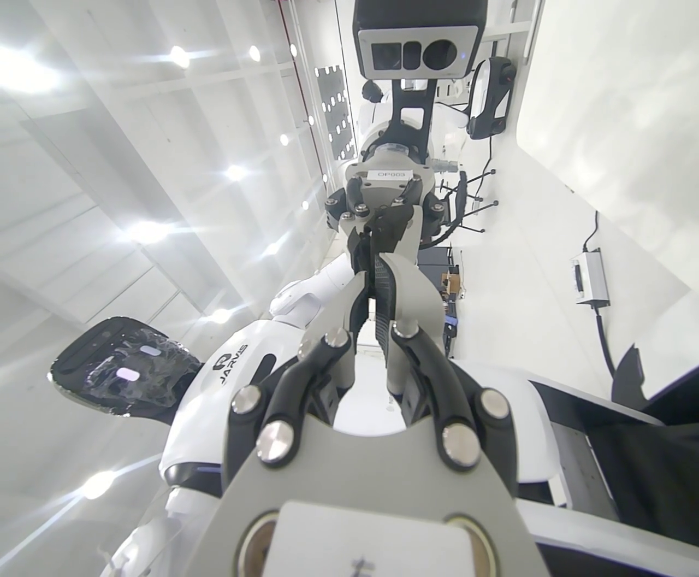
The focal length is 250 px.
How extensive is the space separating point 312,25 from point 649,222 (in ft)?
27.187

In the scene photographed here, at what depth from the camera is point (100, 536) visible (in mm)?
2979

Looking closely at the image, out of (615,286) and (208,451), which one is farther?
(615,286)

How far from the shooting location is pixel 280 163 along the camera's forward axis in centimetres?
583.4

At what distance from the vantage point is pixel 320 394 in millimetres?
74

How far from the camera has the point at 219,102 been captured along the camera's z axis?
4.504m

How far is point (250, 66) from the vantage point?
16.497 feet

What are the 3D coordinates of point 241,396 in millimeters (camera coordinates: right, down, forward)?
(-38, 37, 72)

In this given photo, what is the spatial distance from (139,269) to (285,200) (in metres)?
3.262

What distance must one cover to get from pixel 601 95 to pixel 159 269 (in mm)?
5147

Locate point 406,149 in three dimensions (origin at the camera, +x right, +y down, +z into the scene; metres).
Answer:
(0.032, -0.107, 0.215)

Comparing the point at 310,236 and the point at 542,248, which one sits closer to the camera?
the point at 542,248

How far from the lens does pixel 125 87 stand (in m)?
3.343

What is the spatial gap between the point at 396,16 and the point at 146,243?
197.21 inches

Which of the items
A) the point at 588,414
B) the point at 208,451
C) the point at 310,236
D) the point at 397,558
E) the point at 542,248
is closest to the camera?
the point at 397,558

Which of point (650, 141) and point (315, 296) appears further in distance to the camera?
point (315, 296)

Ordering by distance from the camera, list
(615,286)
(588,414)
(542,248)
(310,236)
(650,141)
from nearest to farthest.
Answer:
(650,141)
(588,414)
(615,286)
(542,248)
(310,236)

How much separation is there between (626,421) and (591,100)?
624 mm

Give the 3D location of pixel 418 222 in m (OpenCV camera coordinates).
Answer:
(0.031, -0.031, 0.159)

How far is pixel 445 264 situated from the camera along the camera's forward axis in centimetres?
456.1

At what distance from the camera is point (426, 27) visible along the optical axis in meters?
0.121

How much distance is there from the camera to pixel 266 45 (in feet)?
17.599

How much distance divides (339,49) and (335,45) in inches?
5.10
